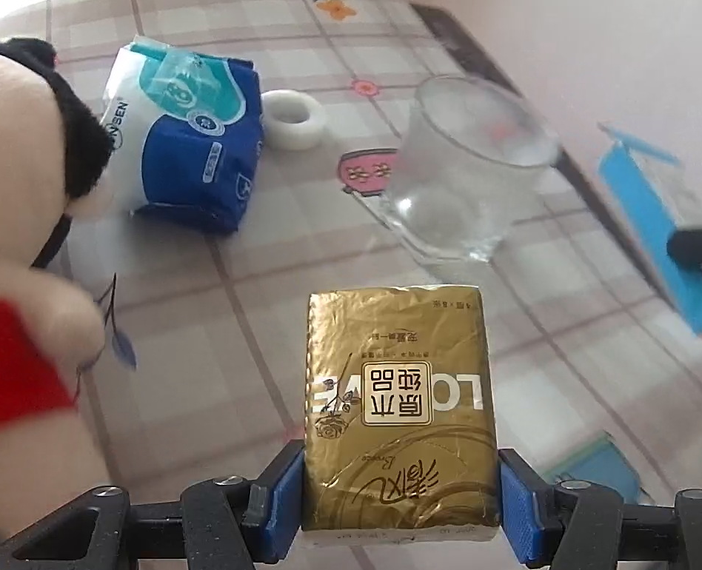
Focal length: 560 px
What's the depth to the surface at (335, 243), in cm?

27.3

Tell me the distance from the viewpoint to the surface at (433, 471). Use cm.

11.3

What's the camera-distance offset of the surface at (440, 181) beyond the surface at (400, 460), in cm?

13.4

